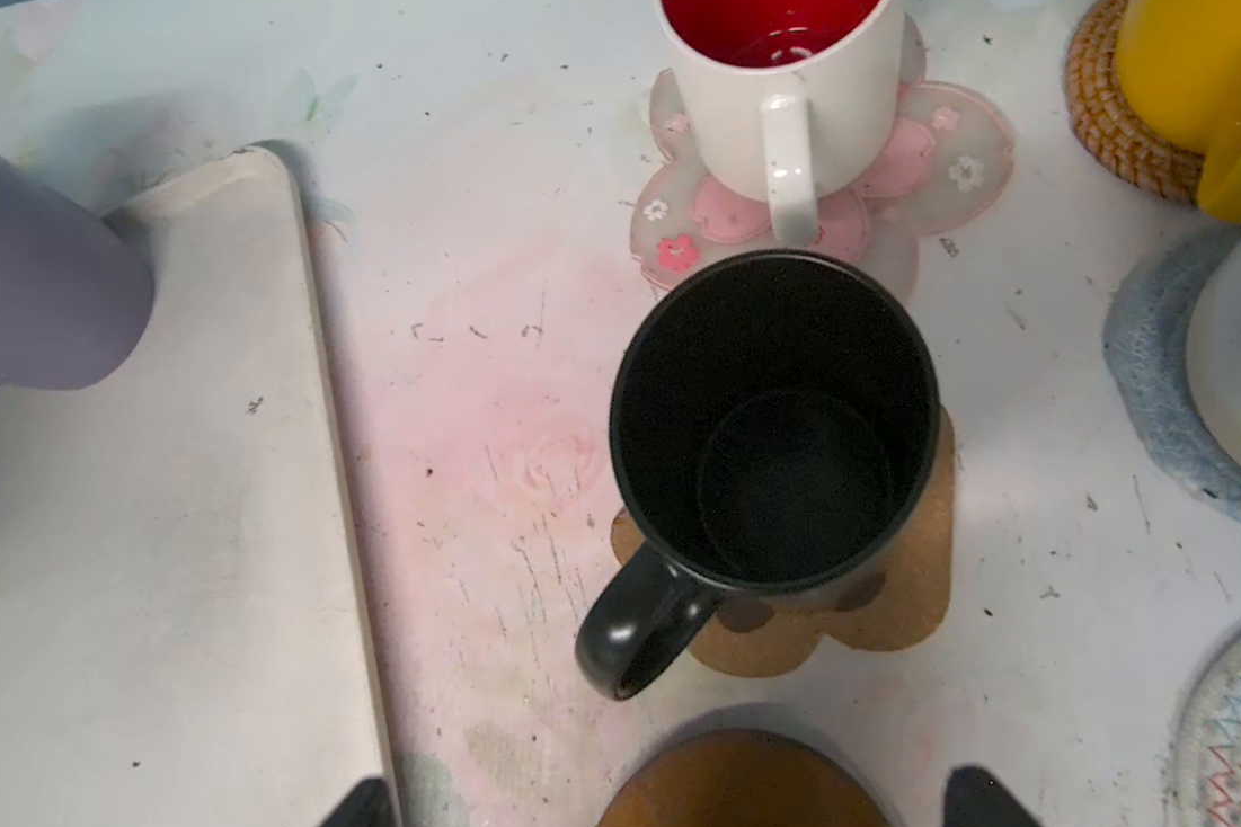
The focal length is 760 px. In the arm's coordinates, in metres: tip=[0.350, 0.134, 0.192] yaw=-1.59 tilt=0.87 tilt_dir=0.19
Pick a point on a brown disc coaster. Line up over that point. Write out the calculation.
Brown disc coaster: pixel (741, 794)
Going straight down, the gripper lands at: (780, 742)
Gap right in the image ~ -0.014 m
Gap up in the image ~ -0.014 m
Image right, in the arm's axes = (cos(yaw), sin(yaw)) = (cos(-1.59), sin(-1.59)) = (-0.019, -1.000)
Image up, in the arm's axes = (-sin(yaw), cos(yaw)) = (1.000, -0.019)
Move = gap right * image right + gap up * image up = -0.014 * (-0.019, -1.000) + (-0.014) * (1.000, -0.019) = (-0.014, 0.014) m
Target = tip + move = (0.350, 0.134) + (-0.014, 0.014) = (0.336, 0.148) m
Length of the move = sqrt((-0.014)**2 + 0.014**2) = 0.01980 m
Lined up to begin with (within 0.02 m)? 0.01980 < 0.02, so yes
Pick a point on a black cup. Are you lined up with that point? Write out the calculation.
Black cup: pixel (772, 432)
Going straight down, the gripper lands at: (780, 742)
Gap right in the image ~ 0.003 m
Gap up in the image ~ 0.098 m
Image right, in the arm's axes = (cos(yaw), sin(yaw)) = (cos(-1.59), sin(-1.59)) = (-0.019, -1.000)
Image up, in the arm's axes = (-sin(yaw), cos(yaw)) = (1.000, -0.019)
Move = gap right * image right + gap up * image up = 0.003 * (-0.019, -1.000) + 0.098 * (1.000, -0.019) = (0.098, -0.005) m
Target = tip + move = (0.350, 0.134) + (0.098, -0.005) = (0.448, 0.129) m
Length of the move = sqrt(0.098**2 + (-0.005)**2) = 0.098 m
Lined up (within 0.02 m)? 0.098 >= 0.02, so no
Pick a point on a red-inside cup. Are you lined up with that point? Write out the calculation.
Red-inside cup: pixel (783, 20)
Going straight down, the gripper lands at: (780, 742)
Gap right in the image ~ 0.018 m
Gap up in the image ~ 0.255 m
Image right, in the arm's axes = (cos(yaw), sin(yaw)) = (cos(-1.59), sin(-1.59)) = (-0.019, -1.000)
Image up, in the arm's axes = (-sin(yaw), cos(yaw)) = (1.000, -0.019)
Move = gap right * image right + gap up * image up = 0.018 * (-0.019, -1.000) + 0.255 * (1.000, -0.019) = (0.255, -0.023) m
Target = tip + move = (0.350, 0.134) + (0.255, -0.023) = (0.605, 0.111) m
Length of the move = sqrt(0.255**2 + (-0.023)**2) = 0.256 m
Lined up (within 0.02 m)? 0.256 >= 0.02, so no
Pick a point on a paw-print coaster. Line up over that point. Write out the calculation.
Paw-print coaster: pixel (882, 617)
Going straight down, the gripper lands at: (780, 742)
Gap right in the image ~ 0.036 m
Gap up in the image ~ 0.037 m
Image right, in the arm's axes = (cos(yaw), sin(yaw)) = (cos(-1.59), sin(-1.59)) = (-0.019, -1.000)
Image up, in the arm's axes = (-sin(yaw), cos(yaw)) = (1.000, -0.019)
Move = gap right * image right + gap up * image up = 0.036 * (-0.019, -1.000) + 0.037 * (1.000, -0.019) = (0.036, -0.037) m
Target = tip + move = (0.350, 0.134) + (0.036, -0.037) = (0.386, 0.097) m
Length of the move = sqrt(0.036**2 + (-0.037)**2) = 0.052 m
Lined up to begin with (within 0.02 m)? 0.052 >= 0.02, so no
